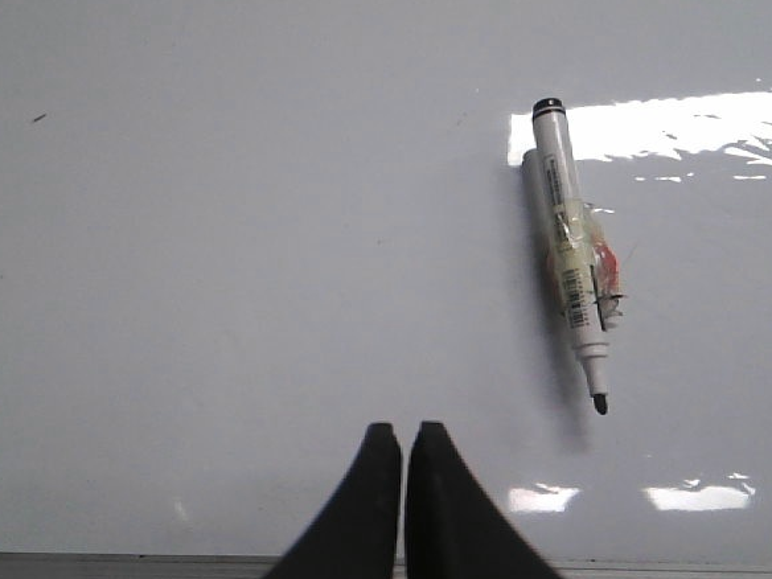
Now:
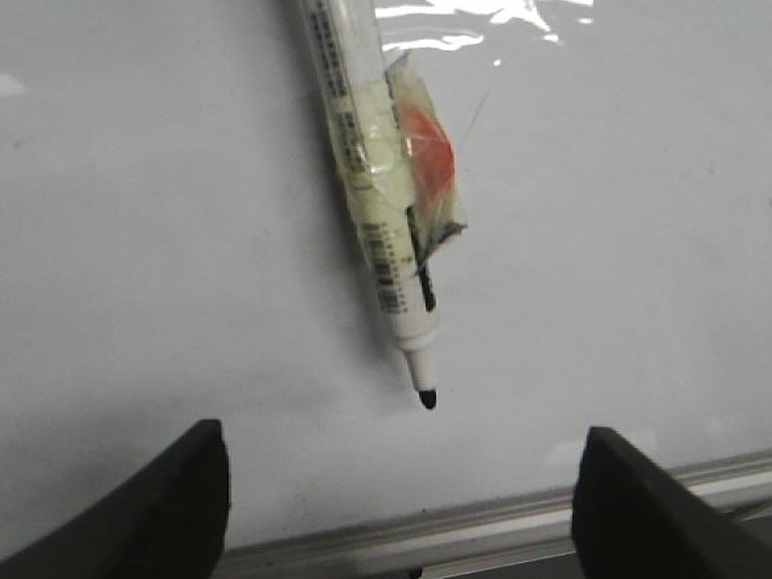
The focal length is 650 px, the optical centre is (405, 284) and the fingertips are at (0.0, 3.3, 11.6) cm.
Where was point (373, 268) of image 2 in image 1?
[567, 299]
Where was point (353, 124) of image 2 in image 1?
[563, 216]
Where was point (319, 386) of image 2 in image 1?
[517, 416]
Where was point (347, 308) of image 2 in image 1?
[542, 361]
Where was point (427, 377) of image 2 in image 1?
[600, 382]
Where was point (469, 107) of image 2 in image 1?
[628, 246]
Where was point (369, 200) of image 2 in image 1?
[569, 256]
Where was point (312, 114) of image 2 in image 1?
[534, 243]
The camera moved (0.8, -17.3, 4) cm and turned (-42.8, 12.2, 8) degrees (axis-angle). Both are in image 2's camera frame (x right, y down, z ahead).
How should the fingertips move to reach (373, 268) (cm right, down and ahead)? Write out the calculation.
Match in image 1: (567, 299)
Lens distortion: small
With the camera's turn undone = (567, 299) rotated by (42.8, -12.2, -8) degrees = (406, -303)
Disparity in y = -303 − 268 = -571 px
Pixels from centre = -303 − 284 = -587 px
Depth = (focal length × move down − pixels from centre × move ahead) / disparity = (650 × (-17.3) − (-587) × 4) / (-571) = (-11245 − (-2348)) / (-571) = -8897 / (-571) = 15.6 cm
Right of the camera = (x − centre x) × depth / focal length = (373 − 405) × 15.6 / 650 = -0.8 cm
Down from the camera = (y − centre y) × depth / focal length = (268 − 284) × 15.6 / 650 = -0.4 cm
From the fingertips = (right, down, depth) − fingertips = (-0.8, -0.4, 15.6) − (0.0, 3.3, 11.6) = (-0.8, -3.7, 4.0) cm
Between the fingers? no
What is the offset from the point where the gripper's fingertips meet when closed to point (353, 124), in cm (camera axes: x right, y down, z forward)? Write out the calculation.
Match in image 1: (563, 216)
Lens distortion: small
With the camera's turn undone = (563, 216) rotated by (42.8, -12.2, -8) degrees = (395, -468)
Disparity in y = -468 − 124 = -592 px
Pixels from centre = -468 − 284 = -752 px
Depth = (focal length × move down − pixels from centre × move ahead) / disparity = (650 × (-17.3) − (-752) × 4) / (-592) = (-11245 − (-3008)) / (-592) = -8237 / (-592) = 13.9 cm
Right of the camera = (x − centre x) × depth / focal length = (353 − 405) × 13.9 / 650 = -1.1 cm
Down from the camera = (y − centre y) × depth / focal length = (124 − 284) × 13.9 / 650 = -3.4 cm
From the fingertips = (right, down, depth) − fingertips = (-1.1, -3.4, 13.9) − (0.0, 3.3, 11.6) = (-1.1, -6.7, 2.3) cm
Between the fingers? no
